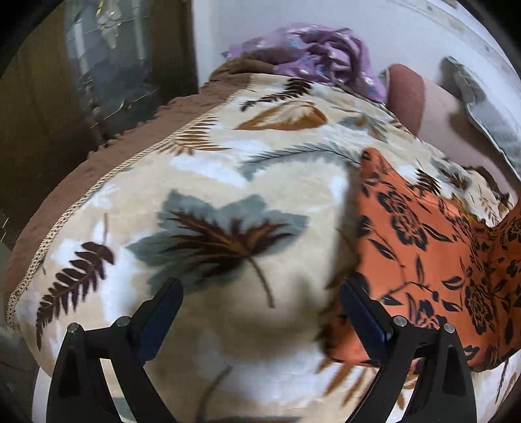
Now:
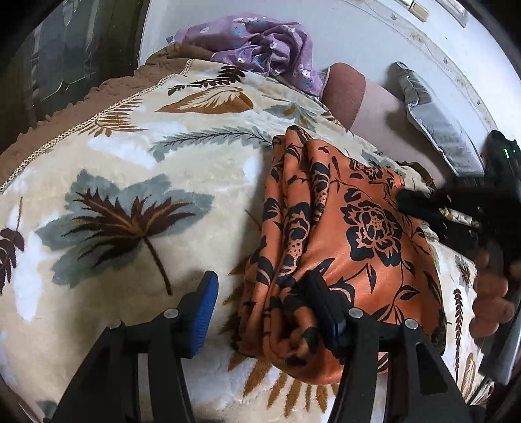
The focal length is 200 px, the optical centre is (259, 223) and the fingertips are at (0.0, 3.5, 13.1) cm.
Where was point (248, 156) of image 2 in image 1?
[333, 173]
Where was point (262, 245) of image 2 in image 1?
[356, 262]
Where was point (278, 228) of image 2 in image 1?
[373, 245]
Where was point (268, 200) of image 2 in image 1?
[360, 218]
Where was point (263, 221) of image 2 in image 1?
[356, 238]
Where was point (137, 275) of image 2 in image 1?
[242, 290]
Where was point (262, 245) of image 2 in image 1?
[357, 261]
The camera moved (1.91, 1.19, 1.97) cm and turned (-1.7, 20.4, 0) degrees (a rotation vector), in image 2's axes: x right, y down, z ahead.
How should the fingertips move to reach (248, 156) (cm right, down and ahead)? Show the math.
Same point in image 1: (333, 173)
Lens distortion: small
Without the rotation = (333, 173) rotated by (1.7, -20.4, 0) degrees = (259, 170)
Disparity in y = 170 − 156 = 14 px
Pixels from centre = 170 − 223 = -53 px
Depth = (focal length × move down − pixels from centre × move ahead) / disparity = (200 × 1.19 − (-53) × 1.97) / 14 = (238 − (-104.41)) / 14 = 342.41 / 14 = 24.5 cm
Right of the camera ≈ -1.4 cm
Down from the camera ≈ -8.6 cm
Offset = (right, down, depth) − fingertips = (-1.4, -8.6, 24.5) − (0.0, 3.5, 13.1) = (-1.4, -12.1, 11.4) cm
Would the fingertips close on that exact spot? no
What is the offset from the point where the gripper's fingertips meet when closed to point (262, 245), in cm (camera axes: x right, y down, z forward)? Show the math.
Same point in image 1: (356, 262)
Lens distortion: too large to triangulate
Depth by eye ≈ 13.6 cm
Right of the camera = (x − centre x) × depth / focal length = (262 − 259) × 13.6 / 200 = 0.2 cm
Down from the camera = (y − centre y) × depth / focal length = (245 − 223) × 13.6 / 200 = 1.5 cm
Offset = (right, down, depth) − fingertips = (0.2, 1.5, 13.6) − (0.0, 3.5, 13.1) = (0.2, -2.0, 0.5) cm
Would the fingertips close on that exact spot? maybe
